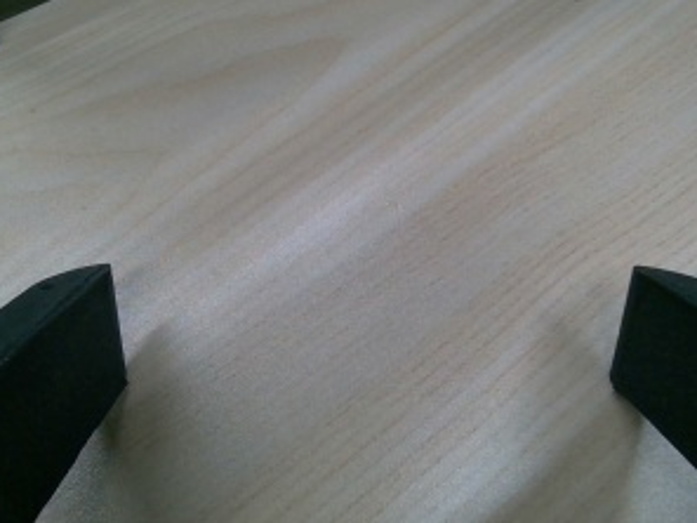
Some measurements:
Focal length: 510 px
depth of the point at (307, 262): 14.8 cm
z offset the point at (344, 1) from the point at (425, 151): 2.5 cm
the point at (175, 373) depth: 13.2 cm
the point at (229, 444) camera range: 12.5 cm
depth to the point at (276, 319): 14.0 cm
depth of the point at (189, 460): 12.3 cm
